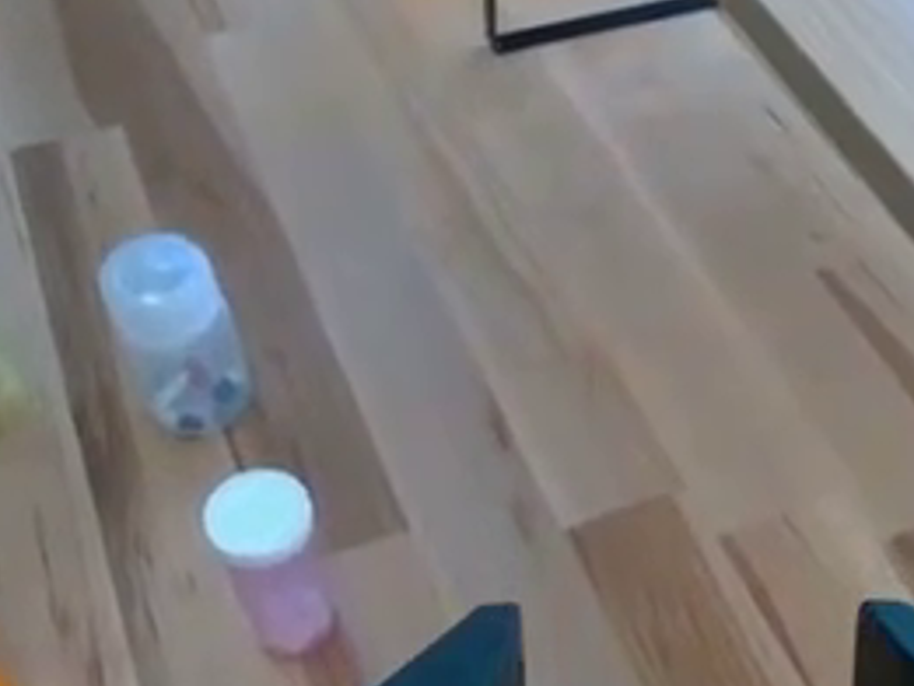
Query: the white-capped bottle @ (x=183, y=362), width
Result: about 1.3 inches
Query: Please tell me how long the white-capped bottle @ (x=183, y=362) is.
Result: about 2.6 inches
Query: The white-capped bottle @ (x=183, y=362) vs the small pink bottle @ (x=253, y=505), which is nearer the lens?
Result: the small pink bottle
